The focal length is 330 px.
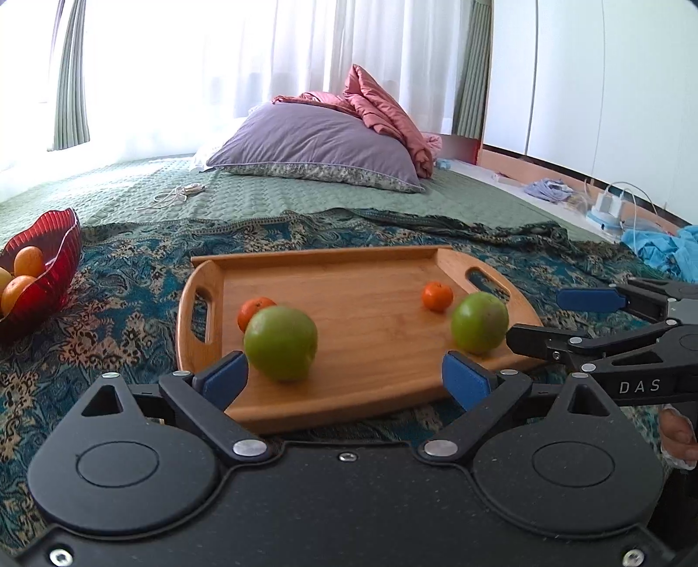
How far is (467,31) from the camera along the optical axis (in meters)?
1.438

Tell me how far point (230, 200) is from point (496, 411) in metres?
0.741

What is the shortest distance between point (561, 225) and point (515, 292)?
1.937 ft

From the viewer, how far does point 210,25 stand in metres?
1.131

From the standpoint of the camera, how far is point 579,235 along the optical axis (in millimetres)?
697

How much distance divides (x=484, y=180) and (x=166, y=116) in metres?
1.540

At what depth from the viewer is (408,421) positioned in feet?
0.753

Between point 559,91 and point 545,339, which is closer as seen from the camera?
point 545,339

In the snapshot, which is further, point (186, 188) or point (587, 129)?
point (587, 129)

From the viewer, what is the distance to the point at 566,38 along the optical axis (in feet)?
2.914

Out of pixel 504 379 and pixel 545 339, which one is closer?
pixel 504 379

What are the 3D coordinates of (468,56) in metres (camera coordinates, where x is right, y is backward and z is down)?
(0.709, -1.499, -1.280)

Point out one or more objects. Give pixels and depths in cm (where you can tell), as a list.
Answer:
- red bowl (66, 244)
- wooden tray (349, 279): 40.3 cm

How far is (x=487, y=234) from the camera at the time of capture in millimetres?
604

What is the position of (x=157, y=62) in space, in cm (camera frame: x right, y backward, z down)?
(-93.1, -113.7, -104.3)

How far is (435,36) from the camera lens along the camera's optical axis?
1433mm

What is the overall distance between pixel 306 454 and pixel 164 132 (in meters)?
1.752

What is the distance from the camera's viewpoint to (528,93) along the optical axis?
3.969 ft
